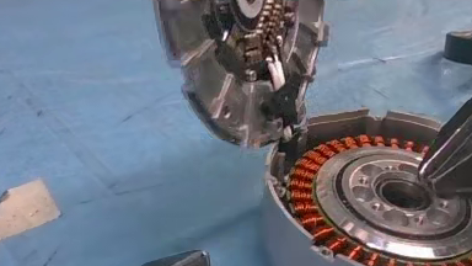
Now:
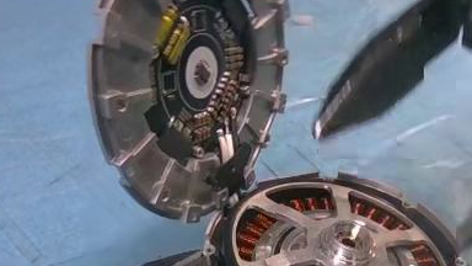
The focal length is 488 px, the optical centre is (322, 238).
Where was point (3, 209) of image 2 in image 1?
[79, 140]
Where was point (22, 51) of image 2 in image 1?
[86, 6]
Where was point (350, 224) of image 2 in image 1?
moved
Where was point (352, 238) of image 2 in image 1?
moved
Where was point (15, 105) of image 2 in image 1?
[83, 51]
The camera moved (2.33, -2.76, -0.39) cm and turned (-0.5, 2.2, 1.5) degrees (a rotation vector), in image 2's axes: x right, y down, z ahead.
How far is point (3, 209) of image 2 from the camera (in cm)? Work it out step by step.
In image 1: (79, 140)
Lens distortion: too large to triangulate
Depth ≈ 19.8 cm
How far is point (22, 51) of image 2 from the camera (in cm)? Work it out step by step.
In image 1: (86, 6)
Lens distortion: too large to triangulate
Depth ≈ 29.9 cm
